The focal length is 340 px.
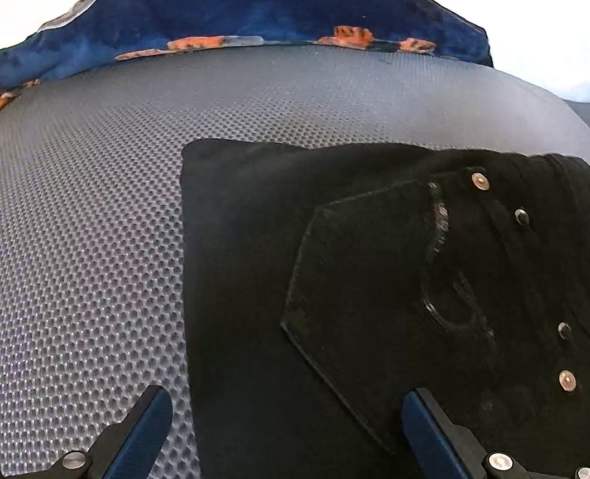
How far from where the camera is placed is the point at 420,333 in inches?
4.89

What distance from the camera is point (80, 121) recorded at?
269mm

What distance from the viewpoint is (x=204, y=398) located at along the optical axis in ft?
0.358

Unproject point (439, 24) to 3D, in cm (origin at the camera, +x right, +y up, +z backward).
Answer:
(20.2, 31.3, -38.9)

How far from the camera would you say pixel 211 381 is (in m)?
0.113

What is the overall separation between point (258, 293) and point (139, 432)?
0.227 feet

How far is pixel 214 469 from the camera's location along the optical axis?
96 mm

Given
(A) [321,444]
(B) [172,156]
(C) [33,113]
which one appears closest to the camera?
(A) [321,444]

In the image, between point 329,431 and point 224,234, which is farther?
point 224,234

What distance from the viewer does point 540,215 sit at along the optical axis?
0.156 meters

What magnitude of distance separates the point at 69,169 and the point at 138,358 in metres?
0.176

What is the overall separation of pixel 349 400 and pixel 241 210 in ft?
0.299

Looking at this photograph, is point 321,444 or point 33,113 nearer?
point 321,444

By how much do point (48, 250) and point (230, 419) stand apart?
0.160 metres

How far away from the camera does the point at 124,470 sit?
6.2 cm

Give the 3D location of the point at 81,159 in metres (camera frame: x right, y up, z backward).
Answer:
(-0.167, 0.070, -0.232)

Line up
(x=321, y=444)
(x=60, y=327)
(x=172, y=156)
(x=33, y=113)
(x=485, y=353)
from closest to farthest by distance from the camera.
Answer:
1. (x=321, y=444)
2. (x=485, y=353)
3. (x=60, y=327)
4. (x=172, y=156)
5. (x=33, y=113)

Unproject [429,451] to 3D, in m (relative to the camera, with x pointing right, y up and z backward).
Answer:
(0.039, -0.057, -0.077)

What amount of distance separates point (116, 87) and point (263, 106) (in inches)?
6.81

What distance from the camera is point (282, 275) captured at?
13.4 cm

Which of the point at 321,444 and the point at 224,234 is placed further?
the point at 224,234

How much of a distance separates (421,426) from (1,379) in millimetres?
194

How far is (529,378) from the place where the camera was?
0.116 meters
